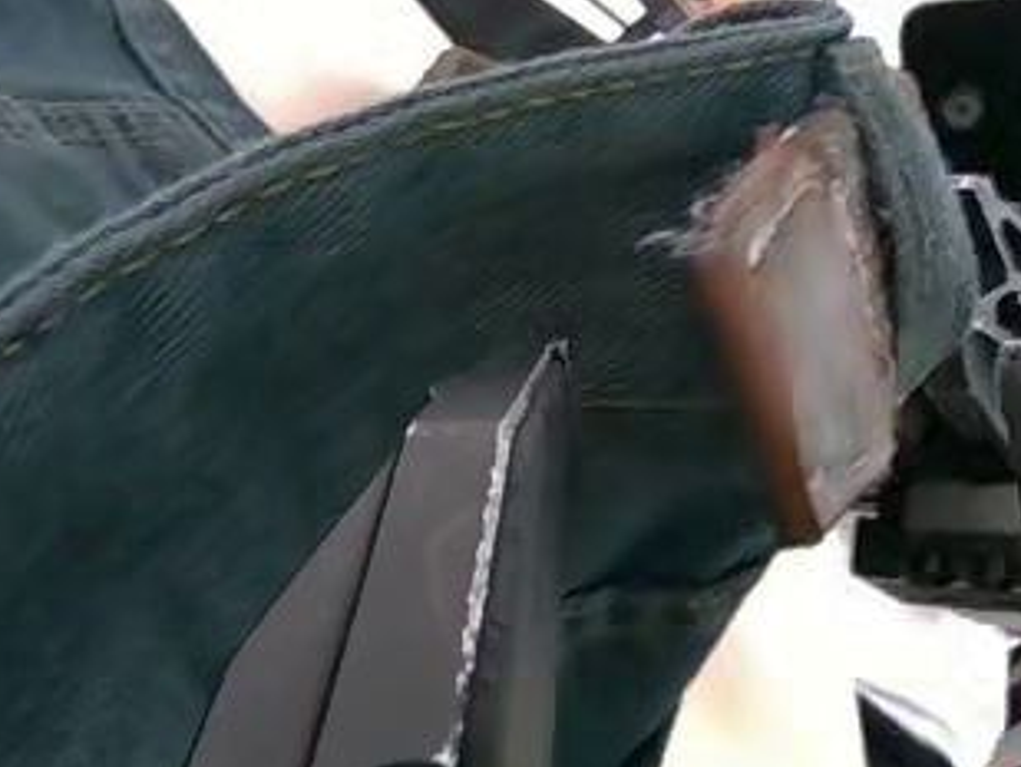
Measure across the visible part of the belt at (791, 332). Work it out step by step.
Actual span ≈ 3.2 cm
Edges: (759, 147), (827, 532)
Apparent span = √((827 - 759)² + (532 - 147)²) = 391 px
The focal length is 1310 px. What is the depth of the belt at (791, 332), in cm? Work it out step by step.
Depth = focal length × actual span / apparent span = 1310 × 3.2 / 391 = 10.7 cm
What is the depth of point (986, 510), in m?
0.194
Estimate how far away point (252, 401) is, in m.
0.106
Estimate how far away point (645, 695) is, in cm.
14.9
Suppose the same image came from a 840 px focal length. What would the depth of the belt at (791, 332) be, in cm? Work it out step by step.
Depth = focal length × actual span / apparent span = 840 × 3.2 / 391 = 6.9 cm
